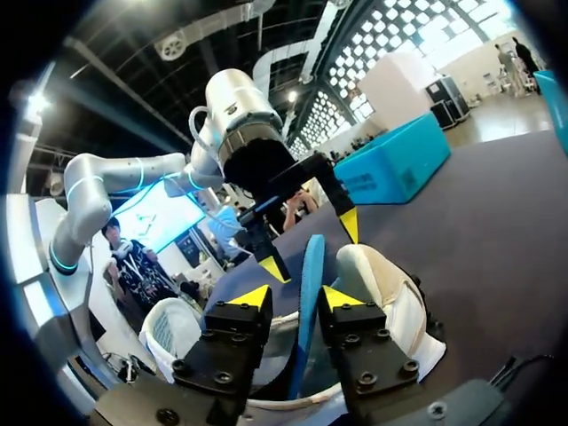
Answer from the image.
**How much distance separates the camera from the surface at <315, 186>?**
217 centimetres

**So which is further, the surface at <387, 116> or the surface at <429, 248>?**
the surface at <387, 116>

**Camera-to-surface at <309, 96> range?**
694 centimetres

